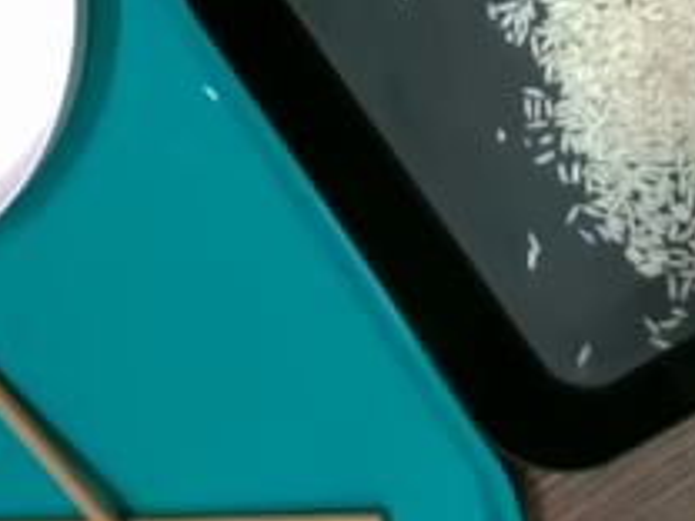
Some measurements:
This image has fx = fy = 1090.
In camera coordinates, the surface at (61, 192) has a depth of 372 mm.
Seen from the camera, the surface at (195, 519) lies at a depth of 375 mm.
The camera sees the surface at (506, 212) at a depth of 314 mm.
